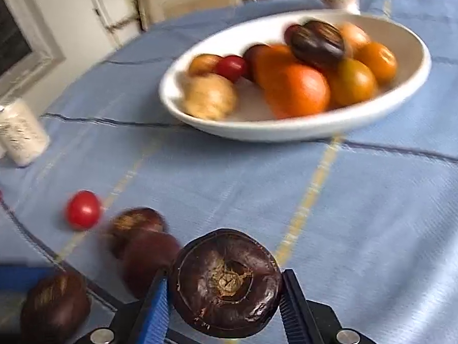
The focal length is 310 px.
[INFO] required jaw opening for the dark fruit @ column 223, row 278 (meters): 0.042
[INFO] closest between the white plate and the dark fruit @ column 223, row 278: dark fruit
[INFO] the tomato @ column 85, row 208 z-depth (meters): 0.224
